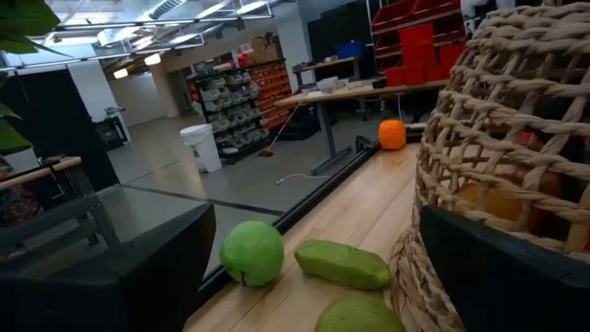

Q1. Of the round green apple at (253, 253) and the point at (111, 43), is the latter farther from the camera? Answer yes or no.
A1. yes

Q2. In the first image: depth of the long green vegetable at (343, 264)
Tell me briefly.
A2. It's about 33.1 centimeters away.

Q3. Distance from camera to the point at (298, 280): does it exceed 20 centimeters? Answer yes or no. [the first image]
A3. yes

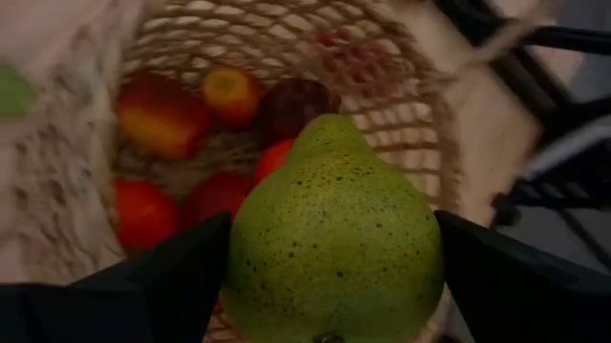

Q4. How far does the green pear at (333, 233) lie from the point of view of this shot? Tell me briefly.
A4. About 8.0 centimeters.

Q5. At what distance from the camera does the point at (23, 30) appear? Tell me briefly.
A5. I'd estimate 32.0 centimeters.

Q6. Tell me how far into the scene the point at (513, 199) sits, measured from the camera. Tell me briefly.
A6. The camera is 52.0 centimeters from the point at (513, 199).

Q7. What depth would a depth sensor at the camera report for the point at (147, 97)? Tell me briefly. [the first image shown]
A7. Estimated at 570.6 centimeters.

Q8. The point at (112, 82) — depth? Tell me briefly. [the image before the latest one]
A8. About 532.3 centimeters from the camera.

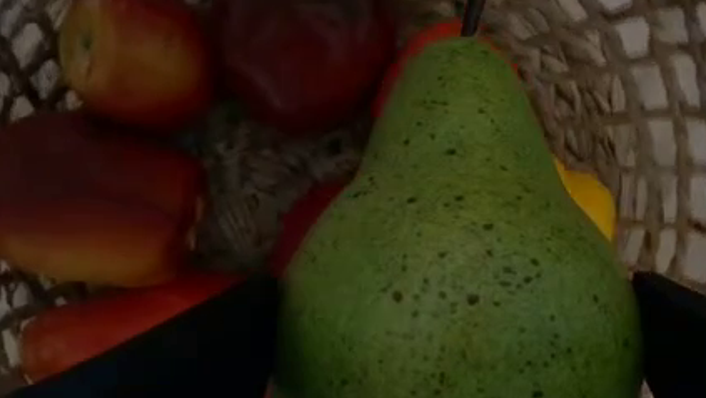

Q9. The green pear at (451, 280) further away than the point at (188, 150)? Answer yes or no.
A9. no

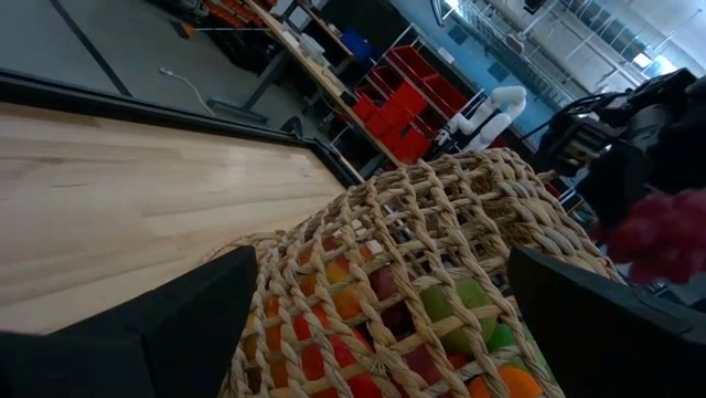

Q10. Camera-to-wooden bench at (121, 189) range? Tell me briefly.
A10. Around 31.2 centimeters.

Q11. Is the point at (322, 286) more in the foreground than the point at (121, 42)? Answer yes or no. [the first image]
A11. yes

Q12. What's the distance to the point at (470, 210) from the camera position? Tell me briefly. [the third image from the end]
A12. 48.9 centimeters, roughly.

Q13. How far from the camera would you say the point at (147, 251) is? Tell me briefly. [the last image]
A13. The camera is 28.4 centimeters from the point at (147, 251).

